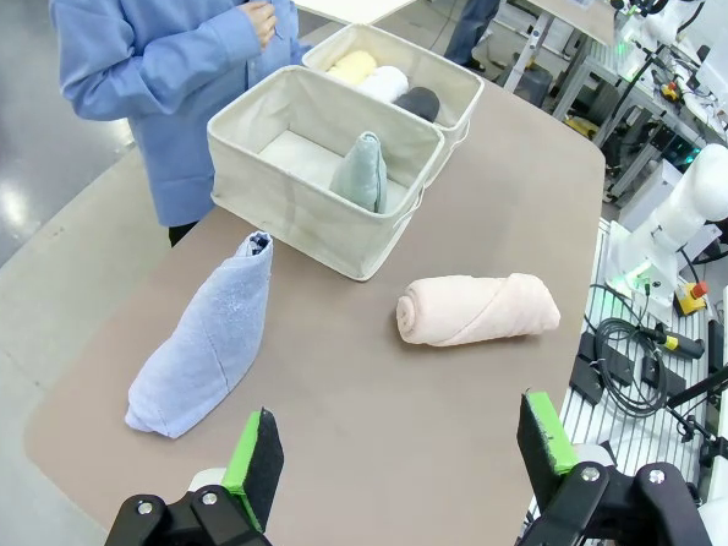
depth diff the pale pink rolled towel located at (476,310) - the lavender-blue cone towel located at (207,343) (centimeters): 14
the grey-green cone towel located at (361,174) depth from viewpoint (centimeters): 56
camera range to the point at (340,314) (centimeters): 59
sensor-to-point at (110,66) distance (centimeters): 49
